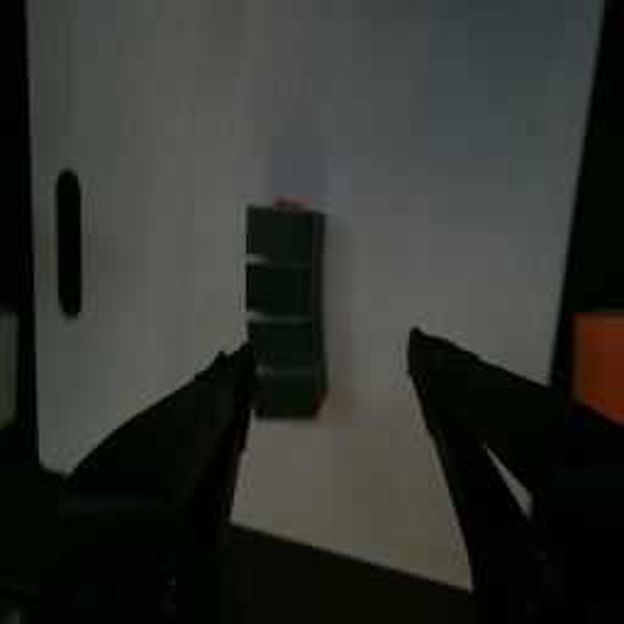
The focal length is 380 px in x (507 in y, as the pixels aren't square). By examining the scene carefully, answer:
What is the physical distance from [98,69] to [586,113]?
0.948 feet

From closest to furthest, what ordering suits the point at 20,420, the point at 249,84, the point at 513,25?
the point at 513,25 → the point at 249,84 → the point at 20,420

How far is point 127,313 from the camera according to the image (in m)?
0.265

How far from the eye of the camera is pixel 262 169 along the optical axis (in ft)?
0.771

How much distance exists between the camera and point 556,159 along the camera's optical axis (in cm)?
19.4

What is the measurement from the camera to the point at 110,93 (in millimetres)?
250

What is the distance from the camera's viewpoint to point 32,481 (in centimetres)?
30.2

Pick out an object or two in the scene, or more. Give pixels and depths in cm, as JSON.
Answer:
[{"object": "roll", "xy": [283, 305], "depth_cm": 20.8}]

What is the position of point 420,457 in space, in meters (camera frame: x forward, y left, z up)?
(0.228, -0.064, -0.065)

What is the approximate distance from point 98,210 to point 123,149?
0.037 metres

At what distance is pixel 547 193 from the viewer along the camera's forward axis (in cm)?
19.7

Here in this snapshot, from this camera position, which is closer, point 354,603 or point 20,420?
point 354,603

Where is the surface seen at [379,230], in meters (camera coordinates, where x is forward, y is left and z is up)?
(0.222, -0.038, 0.036)

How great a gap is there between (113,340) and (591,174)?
30.3 cm

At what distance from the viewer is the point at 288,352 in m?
0.210

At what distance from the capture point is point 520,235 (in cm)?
20.2

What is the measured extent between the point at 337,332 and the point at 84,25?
22.5cm

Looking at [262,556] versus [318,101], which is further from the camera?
[262,556]
